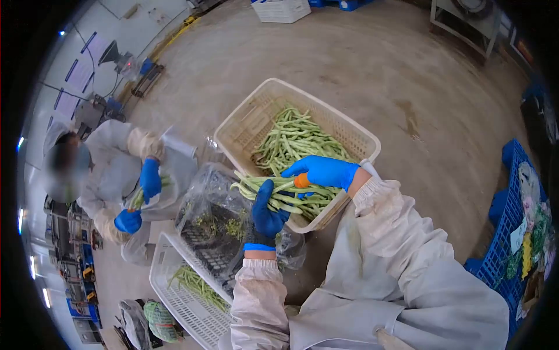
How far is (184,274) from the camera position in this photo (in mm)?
942

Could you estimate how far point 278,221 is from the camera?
1.268 feet

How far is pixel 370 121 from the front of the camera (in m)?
0.943

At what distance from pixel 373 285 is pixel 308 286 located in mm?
542

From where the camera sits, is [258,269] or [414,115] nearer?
[258,269]

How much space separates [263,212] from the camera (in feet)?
1.192

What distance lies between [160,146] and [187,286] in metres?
0.904

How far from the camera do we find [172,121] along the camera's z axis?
1.550 metres

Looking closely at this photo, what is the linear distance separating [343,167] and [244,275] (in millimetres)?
272

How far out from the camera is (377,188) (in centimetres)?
28.0

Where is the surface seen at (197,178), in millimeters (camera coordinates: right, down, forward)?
(-420, -28, 730)

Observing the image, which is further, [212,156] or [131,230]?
[212,156]

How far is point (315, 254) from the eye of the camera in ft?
2.530

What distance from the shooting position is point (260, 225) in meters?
0.354

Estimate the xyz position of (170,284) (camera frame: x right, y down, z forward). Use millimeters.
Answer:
(-778, 641, 821)

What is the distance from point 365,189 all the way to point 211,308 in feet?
3.655

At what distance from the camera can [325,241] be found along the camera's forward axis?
0.771 metres

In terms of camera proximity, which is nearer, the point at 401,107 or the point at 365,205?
the point at 365,205

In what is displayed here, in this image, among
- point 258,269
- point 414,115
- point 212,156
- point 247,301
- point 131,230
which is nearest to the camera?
point 247,301

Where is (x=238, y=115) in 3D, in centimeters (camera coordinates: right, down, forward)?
(-24.9, -32.8, 78.1)

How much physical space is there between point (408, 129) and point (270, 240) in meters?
0.960

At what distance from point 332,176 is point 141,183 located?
0.652 metres

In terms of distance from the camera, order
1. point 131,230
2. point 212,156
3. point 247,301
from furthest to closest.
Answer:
point 212,156 → point 131,230 → point 247,301
